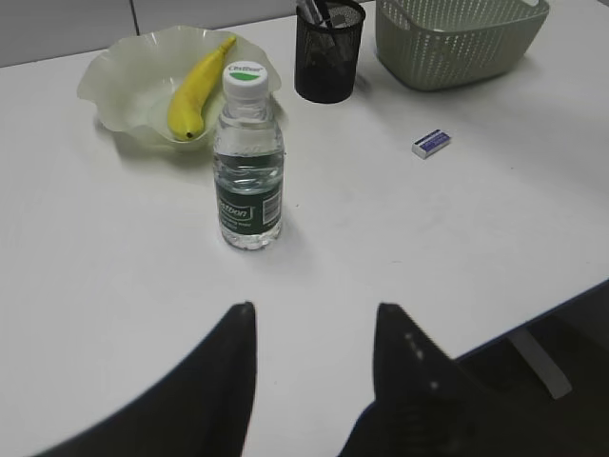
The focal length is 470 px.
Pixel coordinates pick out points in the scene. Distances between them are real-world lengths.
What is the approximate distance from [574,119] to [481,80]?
0.416 ft

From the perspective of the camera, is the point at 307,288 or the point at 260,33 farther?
the point at 260,33

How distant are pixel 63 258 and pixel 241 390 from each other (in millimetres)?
372

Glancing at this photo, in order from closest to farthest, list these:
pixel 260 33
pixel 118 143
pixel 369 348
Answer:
1. pixel 369 348
2. pixel 118 143
3. pixel 260 33

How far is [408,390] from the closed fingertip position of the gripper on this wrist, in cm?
3.7

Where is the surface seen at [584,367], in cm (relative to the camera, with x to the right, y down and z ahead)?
(68.0, 38.4, 114.8)

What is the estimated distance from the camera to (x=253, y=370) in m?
0.112

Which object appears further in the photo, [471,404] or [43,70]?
[43,70]

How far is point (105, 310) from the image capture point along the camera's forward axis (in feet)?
1.252

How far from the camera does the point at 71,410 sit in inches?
12.99

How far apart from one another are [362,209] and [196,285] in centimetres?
17.8

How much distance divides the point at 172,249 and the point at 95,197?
0.105m

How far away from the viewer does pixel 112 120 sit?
0.495 metres

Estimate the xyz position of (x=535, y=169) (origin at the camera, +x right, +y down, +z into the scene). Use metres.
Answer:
(0.257, -0.045, 0.527)

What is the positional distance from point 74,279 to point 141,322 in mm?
75

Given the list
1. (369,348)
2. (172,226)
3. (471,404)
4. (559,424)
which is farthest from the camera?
(559,424)

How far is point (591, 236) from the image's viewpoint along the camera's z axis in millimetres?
466

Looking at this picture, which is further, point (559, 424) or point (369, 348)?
point (559, 424)

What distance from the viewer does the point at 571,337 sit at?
3.939ft

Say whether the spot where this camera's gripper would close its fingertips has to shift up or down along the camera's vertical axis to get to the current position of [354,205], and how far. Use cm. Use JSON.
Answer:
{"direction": "up", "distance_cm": 4.0}

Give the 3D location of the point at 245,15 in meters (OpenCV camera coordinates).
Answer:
(-0.089, -0.294, 0.711)

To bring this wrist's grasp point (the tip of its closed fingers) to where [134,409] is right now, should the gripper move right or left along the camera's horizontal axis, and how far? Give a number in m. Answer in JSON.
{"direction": "left", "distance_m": 0.029}

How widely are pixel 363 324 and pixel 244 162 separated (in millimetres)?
164

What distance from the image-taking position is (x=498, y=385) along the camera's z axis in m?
1.106

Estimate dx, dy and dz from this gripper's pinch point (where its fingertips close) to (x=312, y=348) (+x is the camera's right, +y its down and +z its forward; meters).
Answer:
(0.003, 0.074, 0.250)

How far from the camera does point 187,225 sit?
1.462 feet

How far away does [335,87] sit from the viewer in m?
0.576
